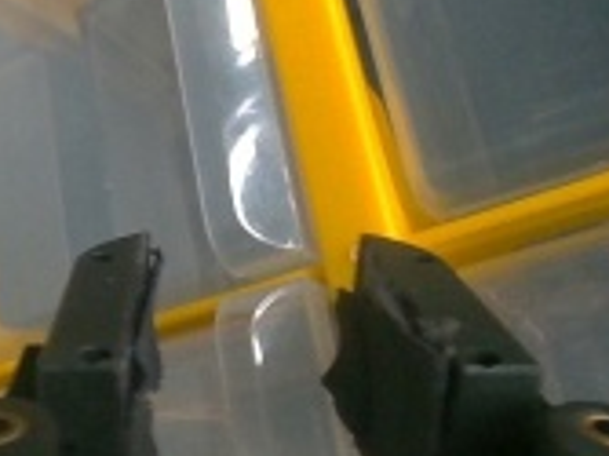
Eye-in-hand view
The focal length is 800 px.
**Question:** Is distance camera to pixel (209, 140) smaller than 30 cm?
**Answer:** yes

**Question:** Is the gap between the camera and pixel (297, 31) smaller than 20 cm?
**Answer:** yes

**Question:** Give me the range from the camera to pixel (235, 107).
**Answer:** 12.6 cm

**Question:** Depth of pixel (282, 158) from the viewer?
**Answer:** 12.4 cm

